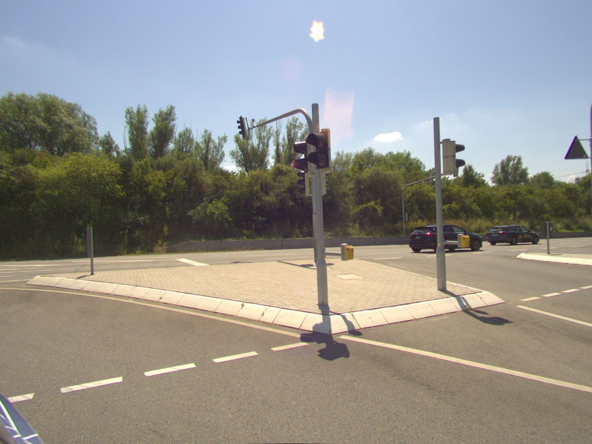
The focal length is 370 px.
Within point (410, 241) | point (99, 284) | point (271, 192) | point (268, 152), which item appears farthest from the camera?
point (268, 152)

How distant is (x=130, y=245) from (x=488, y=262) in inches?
937

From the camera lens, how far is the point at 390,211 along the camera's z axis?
44137 millimetres

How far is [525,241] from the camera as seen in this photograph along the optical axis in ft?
90.7

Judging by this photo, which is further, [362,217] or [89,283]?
[362,217]

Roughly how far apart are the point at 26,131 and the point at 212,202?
64.5 feet

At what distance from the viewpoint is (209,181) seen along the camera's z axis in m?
34.5

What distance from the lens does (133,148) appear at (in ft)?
122

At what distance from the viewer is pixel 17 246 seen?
24.8 meters

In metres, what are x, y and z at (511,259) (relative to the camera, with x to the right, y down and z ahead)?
(8.21, 1.40, 14.11)

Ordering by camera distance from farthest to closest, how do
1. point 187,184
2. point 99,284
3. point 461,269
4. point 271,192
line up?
1. point 271,192
2. point 187,184
3. point 461,269
4. point 99,284

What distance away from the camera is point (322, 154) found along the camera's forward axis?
5438 mm

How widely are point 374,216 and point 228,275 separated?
1279 inches

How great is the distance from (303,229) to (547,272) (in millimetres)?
24537

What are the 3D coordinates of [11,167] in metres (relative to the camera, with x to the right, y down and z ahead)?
(-19.80, -3.66, 25.57)

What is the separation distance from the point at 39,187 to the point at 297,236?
64.3 ft

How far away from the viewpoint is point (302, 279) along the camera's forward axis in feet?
28.3

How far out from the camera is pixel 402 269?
37.7 ft

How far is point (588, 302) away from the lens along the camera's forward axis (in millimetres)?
6548

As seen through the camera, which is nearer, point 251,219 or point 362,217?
point 251,219

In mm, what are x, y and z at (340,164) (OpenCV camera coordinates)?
(7098, -8890, 58602)

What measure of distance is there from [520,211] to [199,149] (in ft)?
146

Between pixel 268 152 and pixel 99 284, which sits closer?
pixel 99 284
